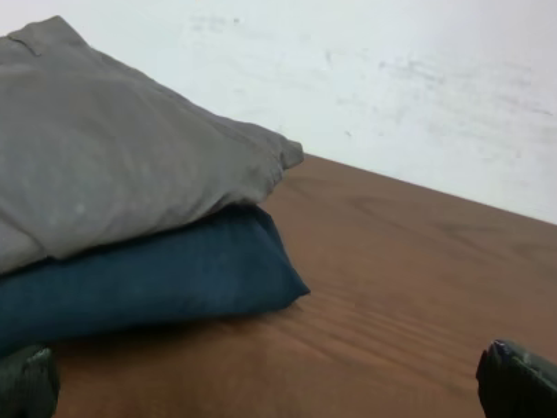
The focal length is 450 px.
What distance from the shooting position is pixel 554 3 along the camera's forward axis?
1.625 ft

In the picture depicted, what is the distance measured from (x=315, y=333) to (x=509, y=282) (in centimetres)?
24.8

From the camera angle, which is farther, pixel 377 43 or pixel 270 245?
pixel 377 43

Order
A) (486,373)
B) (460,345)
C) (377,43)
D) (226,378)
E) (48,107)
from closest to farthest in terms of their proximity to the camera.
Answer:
(486,373) < (48,107) < (226,378) < (460,345) < (377,43)

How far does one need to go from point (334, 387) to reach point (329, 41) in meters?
0.409

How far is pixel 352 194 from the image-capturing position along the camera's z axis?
1.789ft

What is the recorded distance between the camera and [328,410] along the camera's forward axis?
0.283 meters

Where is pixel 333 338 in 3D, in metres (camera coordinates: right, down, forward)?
(0.041, 0.098, 0.338)

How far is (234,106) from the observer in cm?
60.3

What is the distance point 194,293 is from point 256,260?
0.181ft

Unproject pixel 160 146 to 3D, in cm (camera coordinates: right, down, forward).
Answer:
(-6.5, -3.4, 24.4)

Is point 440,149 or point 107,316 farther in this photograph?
point 440,149

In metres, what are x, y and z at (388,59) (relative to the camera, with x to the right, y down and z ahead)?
(0.134, -0.183, 0.548)

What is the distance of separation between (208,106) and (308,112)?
137mm

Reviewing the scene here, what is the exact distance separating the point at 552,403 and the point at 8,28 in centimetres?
72.7

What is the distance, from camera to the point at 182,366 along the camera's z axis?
0.932ft

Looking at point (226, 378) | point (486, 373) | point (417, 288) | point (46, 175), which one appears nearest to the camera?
point (486, 373)

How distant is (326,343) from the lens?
13.08 inches

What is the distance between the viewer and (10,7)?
23.09 inches

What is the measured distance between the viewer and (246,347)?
310 mm

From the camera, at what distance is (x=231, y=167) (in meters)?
0.275

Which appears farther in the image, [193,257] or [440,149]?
[440,149]

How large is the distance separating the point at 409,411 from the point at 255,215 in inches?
6.62
